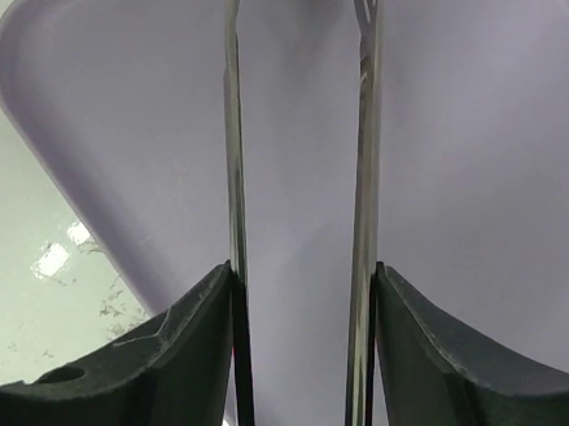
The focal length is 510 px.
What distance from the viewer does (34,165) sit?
21.7cm

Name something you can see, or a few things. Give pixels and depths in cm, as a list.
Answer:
- lilac tray (520, 183): 20.8 cm

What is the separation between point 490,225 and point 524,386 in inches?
6.20

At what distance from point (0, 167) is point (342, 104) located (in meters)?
0.146

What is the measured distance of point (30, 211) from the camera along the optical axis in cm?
21.8

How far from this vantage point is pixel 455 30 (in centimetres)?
20.5

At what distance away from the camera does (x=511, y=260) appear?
210mm

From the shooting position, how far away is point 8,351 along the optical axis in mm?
223

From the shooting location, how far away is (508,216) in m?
0.209

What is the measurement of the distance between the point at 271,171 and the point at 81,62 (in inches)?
3.54

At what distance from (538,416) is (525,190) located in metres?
0.183

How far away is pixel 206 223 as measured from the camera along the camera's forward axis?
0.702 feet

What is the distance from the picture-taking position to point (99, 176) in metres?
0.213

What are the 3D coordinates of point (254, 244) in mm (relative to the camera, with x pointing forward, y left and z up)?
(214, 12, -13)

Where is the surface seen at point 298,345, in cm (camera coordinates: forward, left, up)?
(21.6, -0.6, -5.6)
